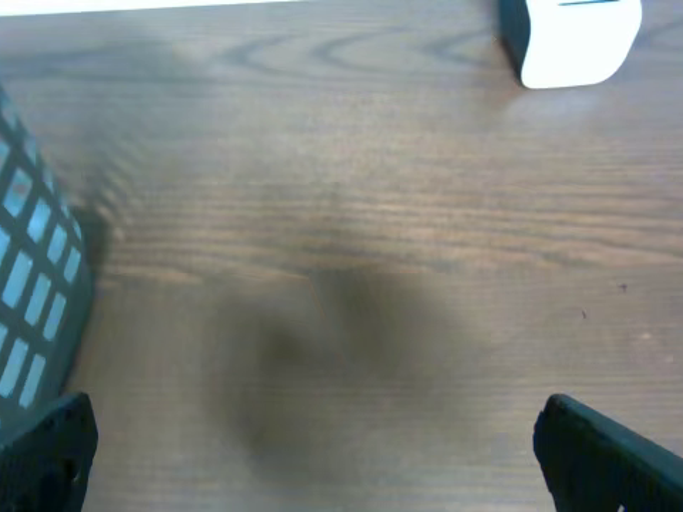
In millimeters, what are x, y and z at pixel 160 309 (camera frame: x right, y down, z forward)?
(-124, 37, 308)

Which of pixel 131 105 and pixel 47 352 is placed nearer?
pixel 47 352

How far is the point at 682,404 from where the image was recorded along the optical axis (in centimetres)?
28.7

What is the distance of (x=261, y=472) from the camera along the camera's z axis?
0.259 m

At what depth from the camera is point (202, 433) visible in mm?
269

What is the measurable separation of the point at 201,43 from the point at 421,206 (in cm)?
28.7

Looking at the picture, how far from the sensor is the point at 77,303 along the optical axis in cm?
28.0

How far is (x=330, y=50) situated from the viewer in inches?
17.82

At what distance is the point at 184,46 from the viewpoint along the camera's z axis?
454 mm

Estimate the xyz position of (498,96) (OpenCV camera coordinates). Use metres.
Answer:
(0.140, -0.144, 0.423)

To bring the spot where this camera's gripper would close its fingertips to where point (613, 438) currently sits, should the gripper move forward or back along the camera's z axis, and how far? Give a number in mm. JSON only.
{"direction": "back", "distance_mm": 18}

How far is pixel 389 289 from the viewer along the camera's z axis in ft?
1.051

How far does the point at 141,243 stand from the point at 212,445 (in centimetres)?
15.7

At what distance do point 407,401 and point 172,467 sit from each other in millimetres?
143

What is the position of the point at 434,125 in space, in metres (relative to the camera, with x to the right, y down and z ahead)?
(0.079, -0.111, 0.401)

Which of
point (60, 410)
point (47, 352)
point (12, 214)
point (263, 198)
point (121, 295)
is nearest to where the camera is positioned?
point (60, 410)

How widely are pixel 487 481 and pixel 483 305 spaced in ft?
0.358

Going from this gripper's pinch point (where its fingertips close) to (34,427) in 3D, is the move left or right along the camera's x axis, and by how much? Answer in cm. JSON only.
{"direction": "left", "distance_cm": 4.5}

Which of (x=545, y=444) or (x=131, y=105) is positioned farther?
(x=131, y=105)

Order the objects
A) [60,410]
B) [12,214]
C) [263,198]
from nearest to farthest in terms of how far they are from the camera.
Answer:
[60,410]
[12,214]
[263,198]

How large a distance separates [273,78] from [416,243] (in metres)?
0.216

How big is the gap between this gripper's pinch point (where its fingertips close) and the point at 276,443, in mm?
191

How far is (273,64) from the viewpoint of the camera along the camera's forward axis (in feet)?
1.447

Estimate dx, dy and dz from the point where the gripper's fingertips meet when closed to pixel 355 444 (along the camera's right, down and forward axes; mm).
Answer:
(15, 76, 174)

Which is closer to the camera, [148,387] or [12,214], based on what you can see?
[12,214]

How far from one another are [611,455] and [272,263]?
0.885 feet

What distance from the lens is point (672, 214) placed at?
36.0 centimetres
